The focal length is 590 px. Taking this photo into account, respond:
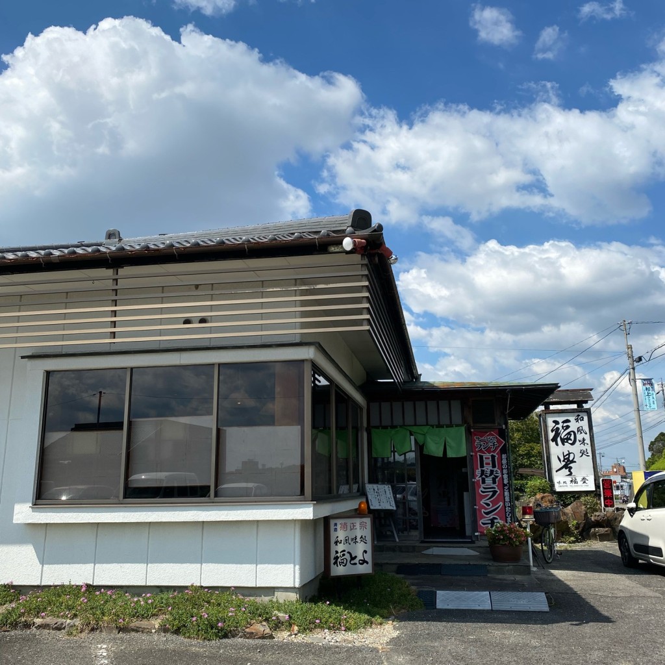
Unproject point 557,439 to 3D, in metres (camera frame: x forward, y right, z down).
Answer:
(13.88, 5.25, 2.49)

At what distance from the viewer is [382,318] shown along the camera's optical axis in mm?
8461

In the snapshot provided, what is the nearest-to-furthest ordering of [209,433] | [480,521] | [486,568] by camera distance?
[209,433] → [486,568] → [480,521]

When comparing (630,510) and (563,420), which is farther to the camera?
(563,420)

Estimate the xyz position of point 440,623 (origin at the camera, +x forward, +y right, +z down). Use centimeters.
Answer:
(674, 123, 330)

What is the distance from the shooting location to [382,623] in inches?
263

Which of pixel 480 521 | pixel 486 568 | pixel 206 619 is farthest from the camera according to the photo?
pixel 480 521

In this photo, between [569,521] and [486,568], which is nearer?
[486,568]

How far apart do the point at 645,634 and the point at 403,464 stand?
704 cm

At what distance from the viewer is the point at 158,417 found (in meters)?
7.34

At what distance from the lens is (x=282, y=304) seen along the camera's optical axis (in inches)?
296

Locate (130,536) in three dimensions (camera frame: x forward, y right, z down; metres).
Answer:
(7.06, -2.40, 2.42)

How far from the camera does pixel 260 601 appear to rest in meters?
6.65

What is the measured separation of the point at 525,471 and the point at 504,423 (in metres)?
3.56

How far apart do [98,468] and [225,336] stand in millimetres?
2274

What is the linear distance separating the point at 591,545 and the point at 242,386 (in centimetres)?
1193

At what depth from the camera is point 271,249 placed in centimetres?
679

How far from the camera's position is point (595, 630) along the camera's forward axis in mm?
6535

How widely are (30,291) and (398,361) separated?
6.25 m

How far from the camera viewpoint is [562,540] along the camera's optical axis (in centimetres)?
1558

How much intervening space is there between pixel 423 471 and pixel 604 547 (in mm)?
4748

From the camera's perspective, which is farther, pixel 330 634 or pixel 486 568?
pixel 486 568

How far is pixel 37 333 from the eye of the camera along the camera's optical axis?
24.0 ft
